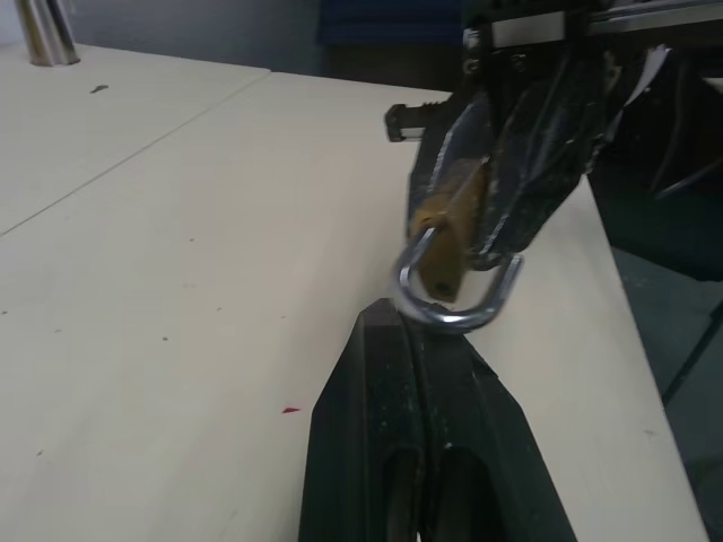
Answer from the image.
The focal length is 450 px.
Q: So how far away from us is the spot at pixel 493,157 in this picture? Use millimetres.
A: about 96 millimetres
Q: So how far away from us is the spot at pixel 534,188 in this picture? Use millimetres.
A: about 88 millimetres
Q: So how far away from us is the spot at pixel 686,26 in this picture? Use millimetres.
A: about 105 millimetres
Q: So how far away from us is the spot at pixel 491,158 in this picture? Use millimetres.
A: about 96 millimetres
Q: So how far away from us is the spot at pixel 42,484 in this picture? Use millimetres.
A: about 156 millimetres
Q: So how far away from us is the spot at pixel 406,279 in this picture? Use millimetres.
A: about 83 millimetres
